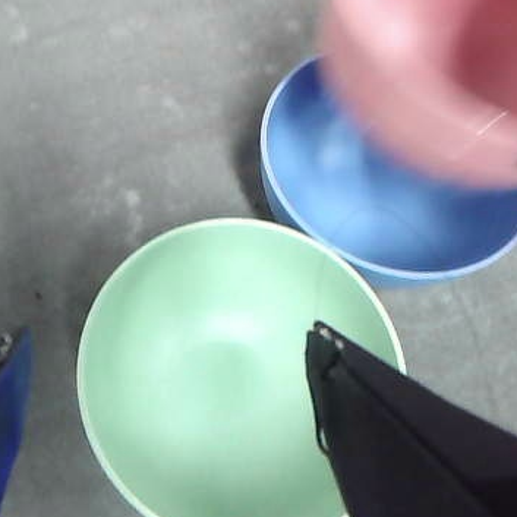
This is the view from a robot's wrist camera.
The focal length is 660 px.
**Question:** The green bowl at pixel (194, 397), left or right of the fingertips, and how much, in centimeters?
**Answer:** 1.2 centimeters to the right.

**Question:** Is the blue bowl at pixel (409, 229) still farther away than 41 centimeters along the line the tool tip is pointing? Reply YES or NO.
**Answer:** NO.

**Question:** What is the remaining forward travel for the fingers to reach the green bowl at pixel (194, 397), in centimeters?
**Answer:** Approx. 18.5 centimeters.

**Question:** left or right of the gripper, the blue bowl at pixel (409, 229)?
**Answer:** Right.

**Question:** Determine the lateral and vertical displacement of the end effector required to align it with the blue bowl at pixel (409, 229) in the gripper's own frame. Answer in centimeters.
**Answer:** 14.6 centimeters to the right; 8.1 centimeters down.

